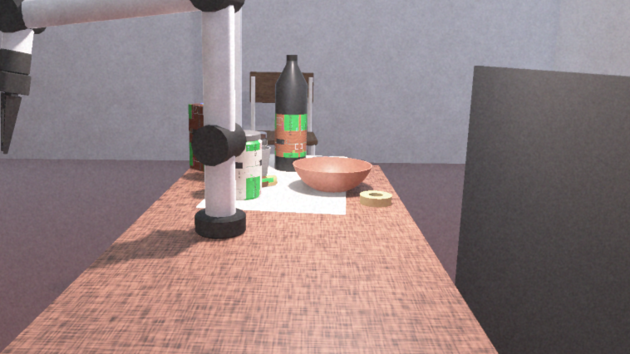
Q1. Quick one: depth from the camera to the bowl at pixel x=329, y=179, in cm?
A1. 120

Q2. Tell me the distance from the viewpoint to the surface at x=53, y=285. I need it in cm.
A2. 223

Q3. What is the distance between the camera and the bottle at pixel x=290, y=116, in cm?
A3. 143

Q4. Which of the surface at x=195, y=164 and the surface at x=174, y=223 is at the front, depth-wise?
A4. surface at x=174, y=223

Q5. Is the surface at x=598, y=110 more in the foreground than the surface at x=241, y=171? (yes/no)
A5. Yes

